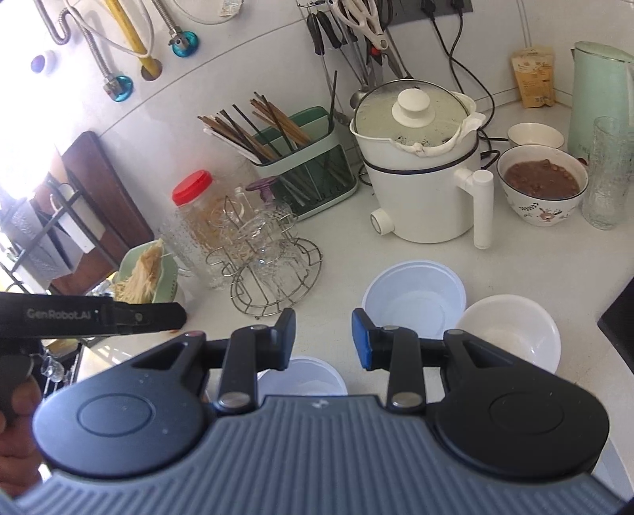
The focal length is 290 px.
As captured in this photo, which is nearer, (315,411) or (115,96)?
(315,411)

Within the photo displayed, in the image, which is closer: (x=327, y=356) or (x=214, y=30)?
(x=327, y=356)

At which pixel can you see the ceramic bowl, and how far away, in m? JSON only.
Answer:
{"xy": [511, 333], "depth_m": 0.266}

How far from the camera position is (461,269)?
363 mm

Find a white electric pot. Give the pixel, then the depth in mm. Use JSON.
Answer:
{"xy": [424, 174], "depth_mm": 326}

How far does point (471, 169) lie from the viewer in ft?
1.08

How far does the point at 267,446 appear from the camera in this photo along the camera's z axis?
0.04 meters

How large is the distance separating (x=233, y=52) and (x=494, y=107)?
25.20 inches

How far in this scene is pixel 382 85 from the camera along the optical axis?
0.39m

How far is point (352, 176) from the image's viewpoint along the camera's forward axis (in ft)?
1.86

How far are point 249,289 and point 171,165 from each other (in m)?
0.31

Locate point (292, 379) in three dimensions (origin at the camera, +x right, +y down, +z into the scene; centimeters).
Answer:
(-3.5, 16.4, 32.5)

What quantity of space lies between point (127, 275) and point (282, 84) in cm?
46.8

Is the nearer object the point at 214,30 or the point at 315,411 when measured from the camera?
the point at 315,411

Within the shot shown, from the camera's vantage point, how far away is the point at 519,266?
32.6 centimetres

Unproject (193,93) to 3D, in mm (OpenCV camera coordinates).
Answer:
(-247, -289, 474)

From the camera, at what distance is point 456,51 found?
53.0 cm

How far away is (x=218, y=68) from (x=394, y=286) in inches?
19.35

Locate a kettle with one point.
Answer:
[598, 95]

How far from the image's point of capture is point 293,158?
0.49 metres
